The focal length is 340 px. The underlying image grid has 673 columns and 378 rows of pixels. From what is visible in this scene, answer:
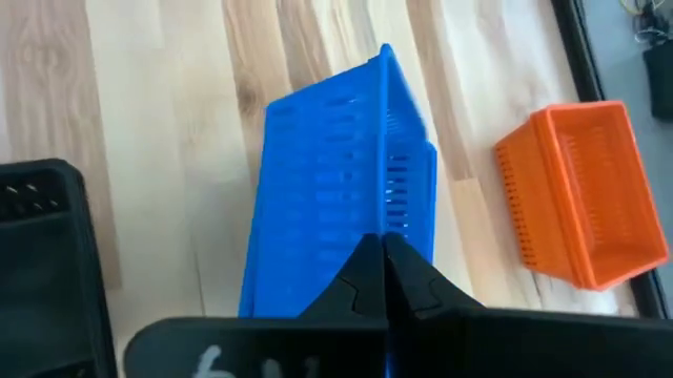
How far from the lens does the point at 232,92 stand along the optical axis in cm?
25.3

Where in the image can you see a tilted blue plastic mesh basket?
(337, 180)

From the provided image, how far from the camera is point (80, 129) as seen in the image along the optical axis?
8.36 inches

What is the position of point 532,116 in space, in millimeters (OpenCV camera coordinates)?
(163, -65, 288)

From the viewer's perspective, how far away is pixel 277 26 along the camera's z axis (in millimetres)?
277

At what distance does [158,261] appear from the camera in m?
0.216

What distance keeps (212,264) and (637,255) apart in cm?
37.4

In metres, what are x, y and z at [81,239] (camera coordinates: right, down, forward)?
(-0.116, 0.021, 0.151)

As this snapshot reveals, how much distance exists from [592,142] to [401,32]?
22.5 centimetres

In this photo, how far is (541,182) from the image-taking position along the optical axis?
0.955 feet

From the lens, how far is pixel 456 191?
1.040 feet

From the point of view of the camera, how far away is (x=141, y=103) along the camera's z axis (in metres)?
0.228

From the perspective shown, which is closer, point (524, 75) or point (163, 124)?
point (163, 124)

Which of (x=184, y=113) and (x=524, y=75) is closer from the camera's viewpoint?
(x=184, y=113)

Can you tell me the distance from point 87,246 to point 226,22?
0.627ft

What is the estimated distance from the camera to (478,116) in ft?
1.133

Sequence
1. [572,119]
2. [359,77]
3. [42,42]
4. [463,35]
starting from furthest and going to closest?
[463,35] > [572,119] > [42,42] > [359,77]

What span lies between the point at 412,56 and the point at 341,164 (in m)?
0.241
